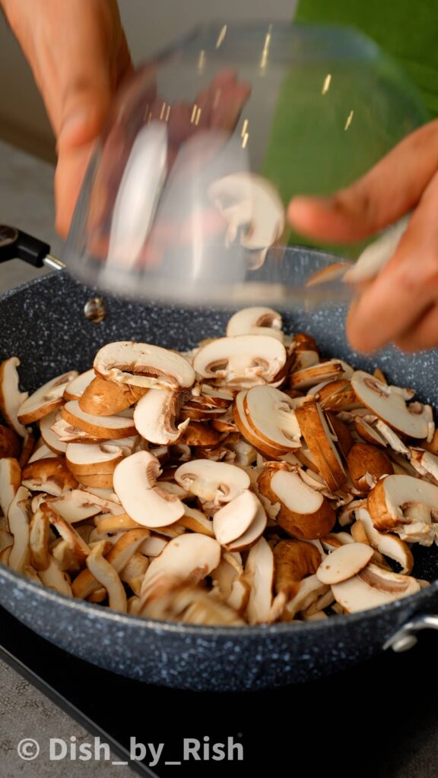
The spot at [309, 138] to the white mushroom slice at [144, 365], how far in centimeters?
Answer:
22.4 cm
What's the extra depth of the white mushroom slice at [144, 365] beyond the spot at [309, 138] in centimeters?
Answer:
20.3 cm
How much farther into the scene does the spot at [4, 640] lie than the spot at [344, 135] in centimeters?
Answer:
14.1 cm
